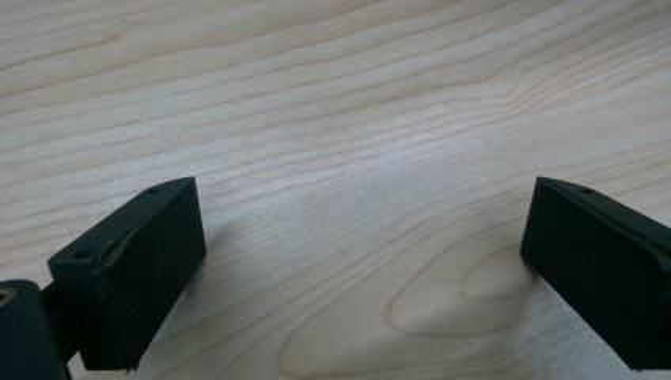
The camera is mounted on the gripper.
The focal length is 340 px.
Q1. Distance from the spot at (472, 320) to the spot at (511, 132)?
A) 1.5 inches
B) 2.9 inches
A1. B

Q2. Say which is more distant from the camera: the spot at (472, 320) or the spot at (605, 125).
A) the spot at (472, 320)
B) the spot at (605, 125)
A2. B

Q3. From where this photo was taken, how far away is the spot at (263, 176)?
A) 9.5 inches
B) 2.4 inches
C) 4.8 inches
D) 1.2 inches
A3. C

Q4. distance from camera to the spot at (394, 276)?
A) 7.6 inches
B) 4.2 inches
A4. B

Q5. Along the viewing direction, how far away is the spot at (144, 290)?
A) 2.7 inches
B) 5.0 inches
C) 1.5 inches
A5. A

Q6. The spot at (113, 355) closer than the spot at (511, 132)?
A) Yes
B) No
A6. A

